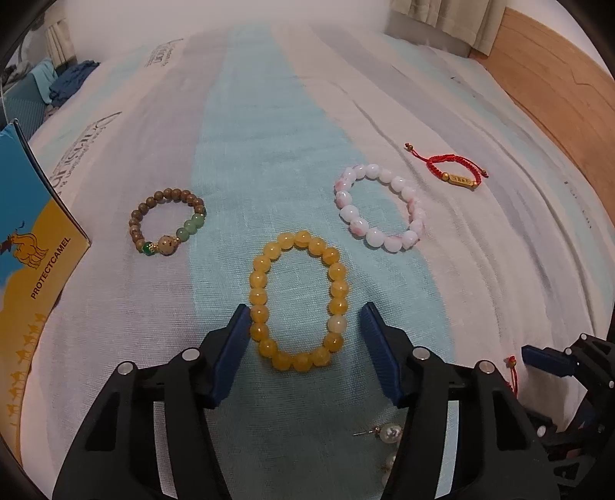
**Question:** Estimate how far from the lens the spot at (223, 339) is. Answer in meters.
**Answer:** 0.087 m

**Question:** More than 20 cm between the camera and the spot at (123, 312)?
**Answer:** Nope

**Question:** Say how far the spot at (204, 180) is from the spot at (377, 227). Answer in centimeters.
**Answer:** 13.4 cm

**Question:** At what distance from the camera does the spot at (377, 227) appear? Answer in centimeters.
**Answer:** 15.3 cm

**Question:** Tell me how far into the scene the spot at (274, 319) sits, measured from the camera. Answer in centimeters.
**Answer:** 11.9 cm

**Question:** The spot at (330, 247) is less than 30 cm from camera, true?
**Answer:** Yep

